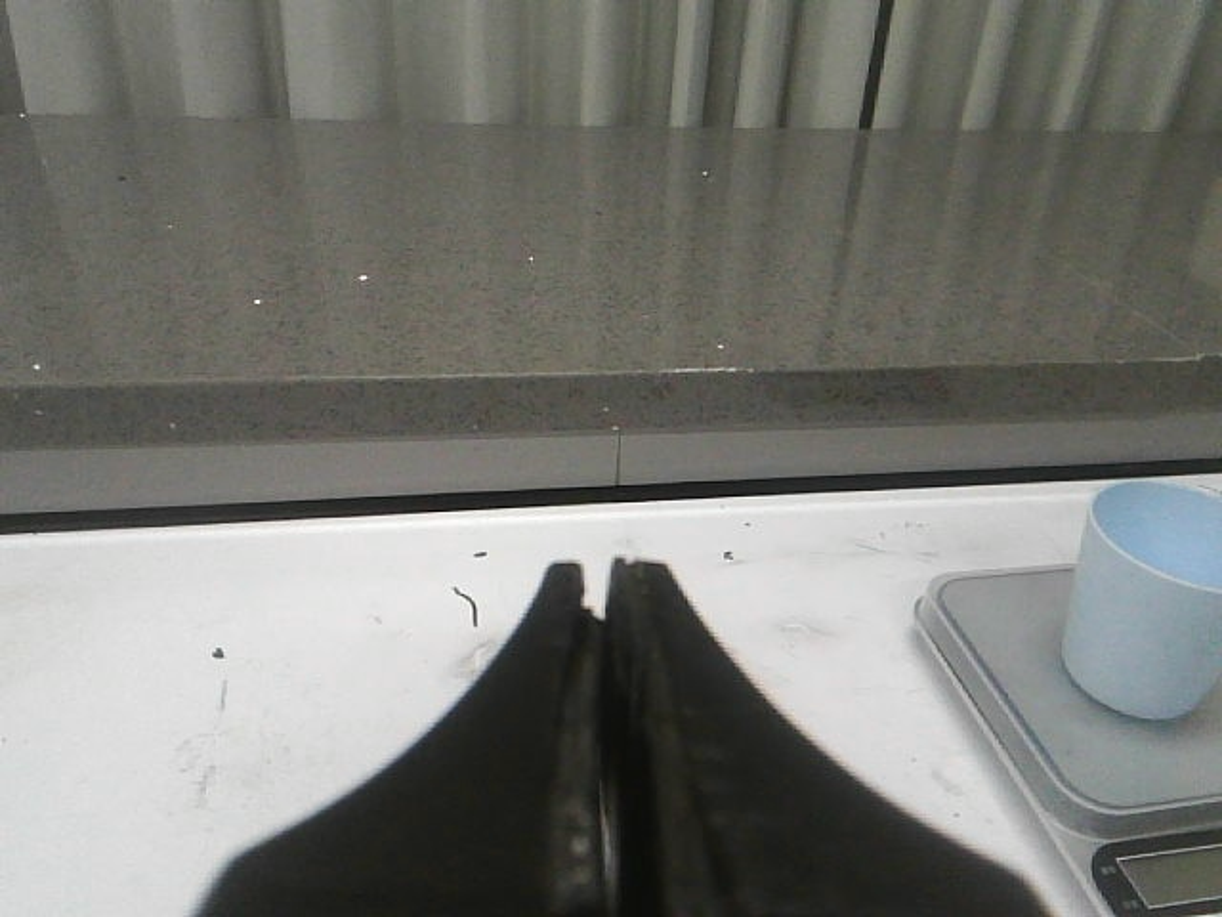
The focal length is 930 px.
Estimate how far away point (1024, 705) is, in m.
0.412
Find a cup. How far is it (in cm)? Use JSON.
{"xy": [1142, 629], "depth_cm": 37.8}
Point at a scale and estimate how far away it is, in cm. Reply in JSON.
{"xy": [1121, 788], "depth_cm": 37.6}
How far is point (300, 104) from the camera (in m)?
1.074
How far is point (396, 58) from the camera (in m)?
1.084
